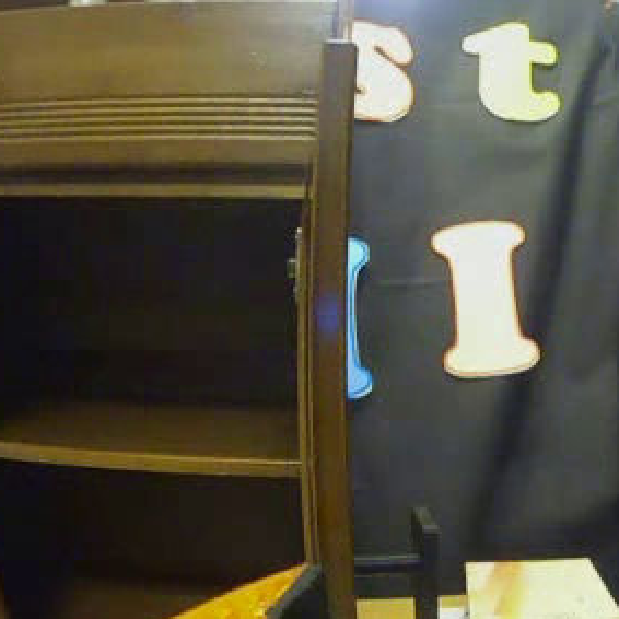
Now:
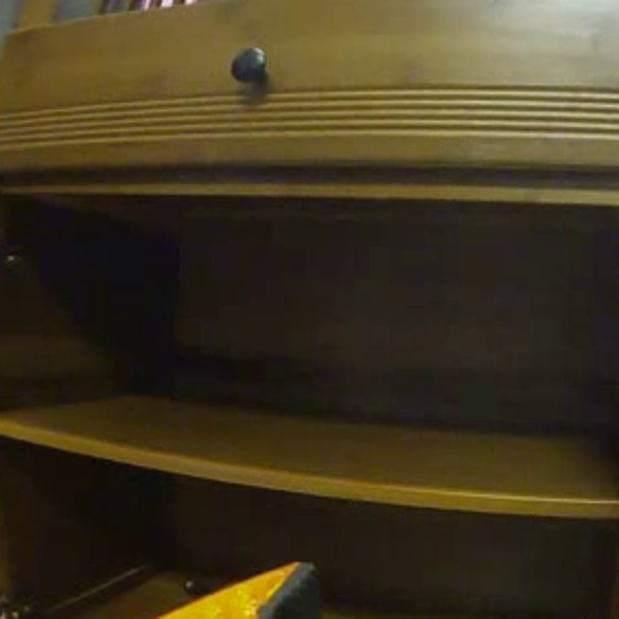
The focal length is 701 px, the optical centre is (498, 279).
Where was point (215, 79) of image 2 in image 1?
out of view
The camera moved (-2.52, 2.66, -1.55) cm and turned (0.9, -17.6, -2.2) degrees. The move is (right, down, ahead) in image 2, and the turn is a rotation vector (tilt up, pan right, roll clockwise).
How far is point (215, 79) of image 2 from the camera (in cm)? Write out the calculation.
Same point in image 1: out of view, so can't triangulate
Depth ≈ 38.5 cm
